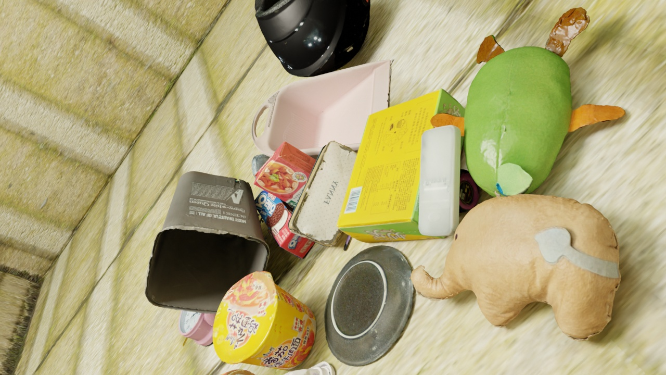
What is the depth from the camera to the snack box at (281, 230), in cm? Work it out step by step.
Edges: (259, 193), (305, 256)
True size across the line of sight ≈ 15.3 cm
Size in pixels = √((305 − 259)² + (256 − 193)²) = 78 px
Focal length ≈ 480 px
Depth = focal length × true size ÷ size in pixels = 480 × 15.3 ÷ 78 = 94.2 cm
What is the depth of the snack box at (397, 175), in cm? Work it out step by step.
Edges: (430, 92), (392, 241)
True size across the line of sight ≈ 22.9 cm
Size in pixels = √((430 − 392)² + (241 − 92)²) = 154 px
Depth = focal length × true size ÷ size in pixels = 480 × 22.9 ÷ 154 = 71.4 cm
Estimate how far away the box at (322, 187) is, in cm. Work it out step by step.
Edges: (349, 147), (309, 239)
True size across the line of sight ≈ 17.1 cm
Size in pixels = √((349 − 309)² + (239 − 147)²) = 100 px
Depth = focal length × true size ÷ size in pixels = 480 × 17.1 ÷ 100 = 82.1 cm
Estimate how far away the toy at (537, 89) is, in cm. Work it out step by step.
Edges: (437, 127), (579, 7)
True size across the line of sight ≈ 22.7 cm
Size in pixels = √((579 − 437)² + (127 − 7)²) = 186 px
Depth = focal length × true size ÷ size in pixels = 480 × 22.7 ÷ 186 = 58.6 cm
